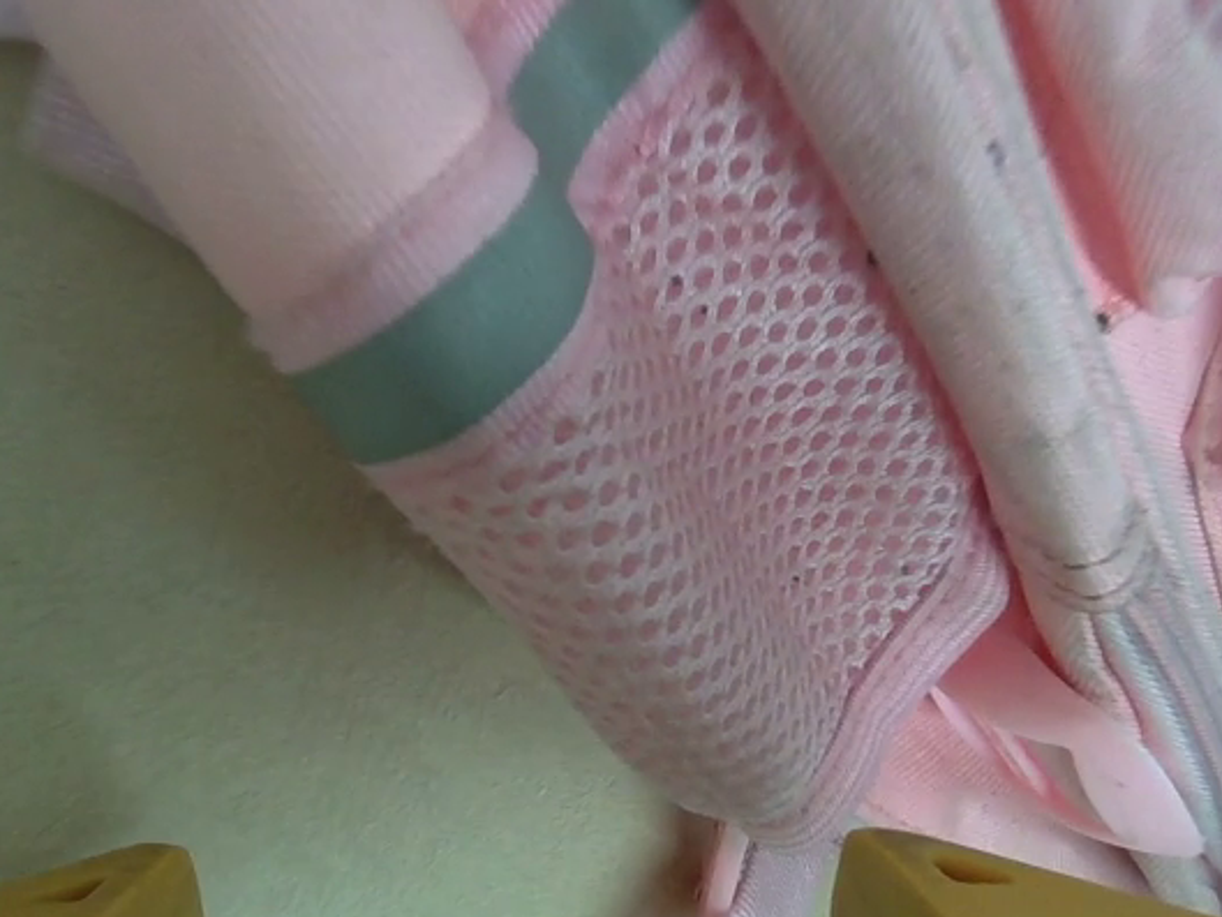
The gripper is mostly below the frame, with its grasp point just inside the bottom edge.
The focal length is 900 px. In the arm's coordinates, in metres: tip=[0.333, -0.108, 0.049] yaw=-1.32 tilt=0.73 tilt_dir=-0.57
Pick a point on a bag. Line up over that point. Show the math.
Bag: at (791, 340)
Where the gripper would land: (376, 807)
Gap right in the image ≈ 0.016 m
Gap up in the image ≈ 0.054 m
Image right, in the arm's axes = (cos(yaw), sin(yaw)) = (cos(-1.32), sin(-1.32)) = (0.248, -0.969)
Image up, in the arm's axes = (-sin(yaw), cos(yaw)) = (0.969, 0.248)
Move = gap right × image right + gap up × image up = 0.016 × (0.248, -0.969) + 0.054 × (0.969, 0.248) = (0.056, -0.002) m
Target = tip + move = (0.333, -0.108) + (0.056, -0.002) = (0.389, -0.110) m
Length of the move = √(0.056² + (-0.002)²) = 0.056 m
Lined up before moving (within 0.02 m)? 0.056 ≥ 0.02, so no
